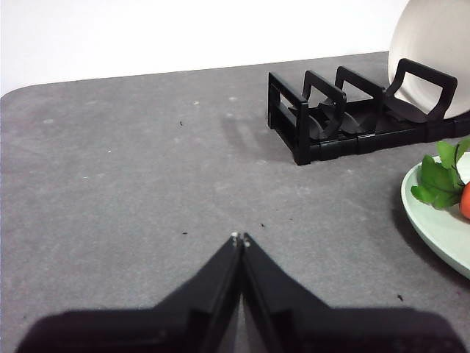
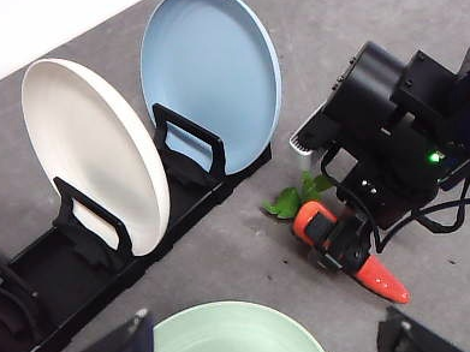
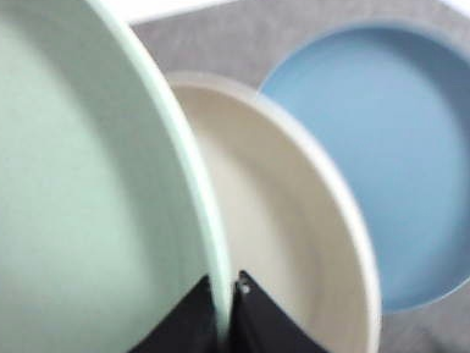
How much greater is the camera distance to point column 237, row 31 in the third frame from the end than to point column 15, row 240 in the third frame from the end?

40.8 cm

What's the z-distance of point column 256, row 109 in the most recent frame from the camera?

24.5 cm

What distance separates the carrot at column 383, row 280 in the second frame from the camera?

50.8 cm

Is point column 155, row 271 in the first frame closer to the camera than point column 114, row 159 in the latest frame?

no

